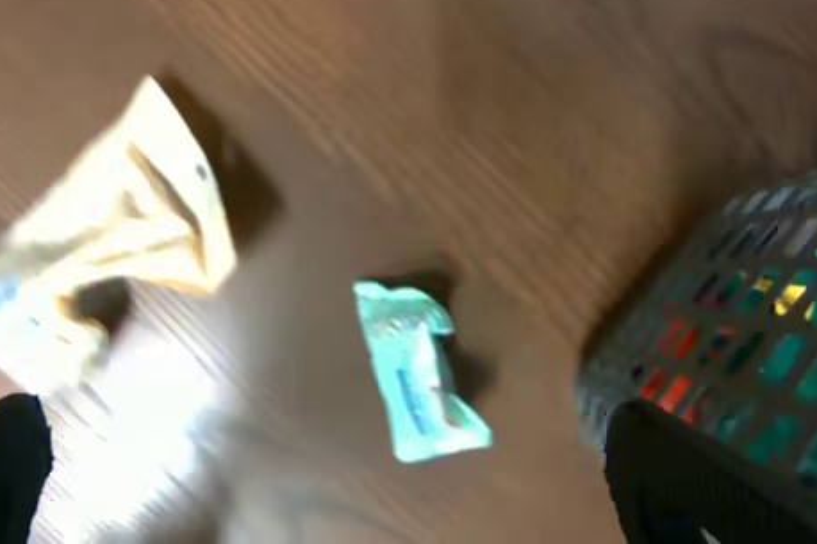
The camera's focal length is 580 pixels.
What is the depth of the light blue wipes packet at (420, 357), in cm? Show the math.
Physical span ≈ 11.8 cm
Endpoints: (402, 287), (445, 453)
Span in pixels = √((445 - 402)² + (453 - 287)²) = 171 px
Distance = focal length · physical span / span in pixels = 580 · 11.8 / 171 = 40.0 cm
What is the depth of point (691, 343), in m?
0.312
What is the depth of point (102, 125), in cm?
42.3
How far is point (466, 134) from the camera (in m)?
0.428
